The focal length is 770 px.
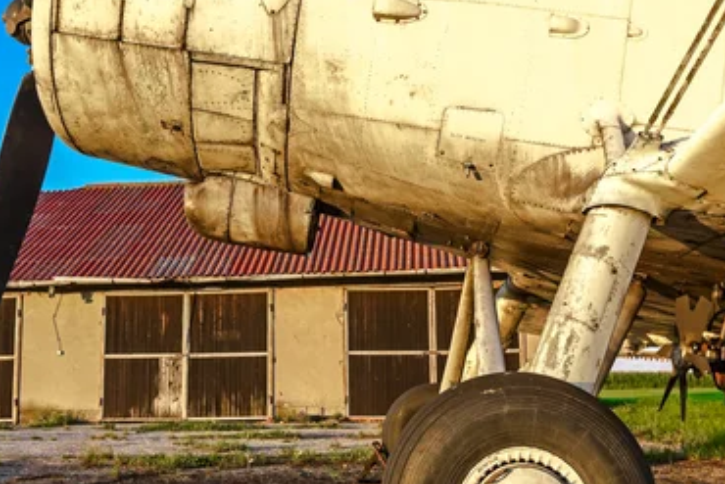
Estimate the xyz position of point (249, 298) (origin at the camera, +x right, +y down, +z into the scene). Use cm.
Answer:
(-234, 118, 1570)

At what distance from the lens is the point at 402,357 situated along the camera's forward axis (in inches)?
597

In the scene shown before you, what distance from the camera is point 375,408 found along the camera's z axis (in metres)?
15.0

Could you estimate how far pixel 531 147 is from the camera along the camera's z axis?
3.39 meters

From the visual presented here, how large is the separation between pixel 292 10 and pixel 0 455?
6.72 meters

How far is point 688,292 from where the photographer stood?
4835 millimetres

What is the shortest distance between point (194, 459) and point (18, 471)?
5.13 feet

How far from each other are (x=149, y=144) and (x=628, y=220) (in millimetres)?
2477

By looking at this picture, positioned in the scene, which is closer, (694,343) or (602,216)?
(602,216)

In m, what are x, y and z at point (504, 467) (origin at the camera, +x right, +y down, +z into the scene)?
(0.45, 0.72, 2.42)

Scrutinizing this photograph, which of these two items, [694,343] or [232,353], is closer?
[694,343]

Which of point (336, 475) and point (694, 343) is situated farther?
point (336, 475)

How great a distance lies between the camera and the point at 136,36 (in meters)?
3.81

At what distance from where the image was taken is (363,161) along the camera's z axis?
12.3ft

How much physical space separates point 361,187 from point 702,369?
8.57 ft

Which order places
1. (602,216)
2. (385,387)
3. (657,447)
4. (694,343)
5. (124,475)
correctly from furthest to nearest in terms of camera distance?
(385,387) > (657,447) > (124,475) > (694,343) > (602,216)

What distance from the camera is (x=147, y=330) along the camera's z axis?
15890 millimetres

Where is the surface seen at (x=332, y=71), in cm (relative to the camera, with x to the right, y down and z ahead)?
(-14, -79, 361)

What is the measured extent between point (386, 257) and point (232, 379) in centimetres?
406

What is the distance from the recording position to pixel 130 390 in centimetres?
1569

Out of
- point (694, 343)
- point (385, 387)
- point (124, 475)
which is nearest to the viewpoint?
point (694, 343)

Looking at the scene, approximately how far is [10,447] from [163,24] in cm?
750

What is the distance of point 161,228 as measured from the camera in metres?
18.7
